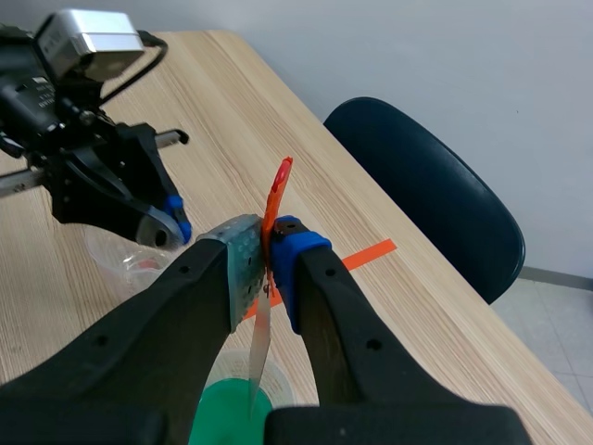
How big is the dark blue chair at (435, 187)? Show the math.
Physical size ~ 40.7 cm
Endpoints: (353, 98), (517, 276)
Size in pixels = sqrt((517 - 353)**2 + (276 - 98)**2) = 242 px
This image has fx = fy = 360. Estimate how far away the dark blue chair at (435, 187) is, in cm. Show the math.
Depth = focal length * physical size / size in pixels = 360 * 40.7 / 242 = 60.5 cm
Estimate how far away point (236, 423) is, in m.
0.326
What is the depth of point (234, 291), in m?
0.108
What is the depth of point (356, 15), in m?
0.805
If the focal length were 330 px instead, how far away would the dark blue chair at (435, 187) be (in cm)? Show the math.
Depth = focal length * physical size / size in pixels = 330 * 40.7 / 242 = 55.5 cm
